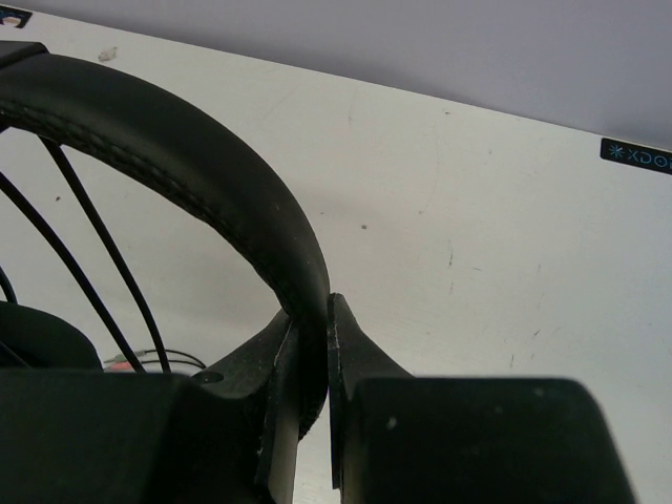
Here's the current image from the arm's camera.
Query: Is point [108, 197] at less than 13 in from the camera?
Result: Nope.
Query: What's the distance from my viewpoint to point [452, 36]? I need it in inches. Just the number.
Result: 19.0
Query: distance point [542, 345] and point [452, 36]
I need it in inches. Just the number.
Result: 14.8
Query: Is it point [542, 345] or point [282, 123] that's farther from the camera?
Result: point [282, 123]
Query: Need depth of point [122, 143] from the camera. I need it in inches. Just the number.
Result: 3.2
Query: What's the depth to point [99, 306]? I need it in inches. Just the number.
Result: 19.0
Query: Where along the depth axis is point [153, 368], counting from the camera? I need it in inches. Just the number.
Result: 18.3
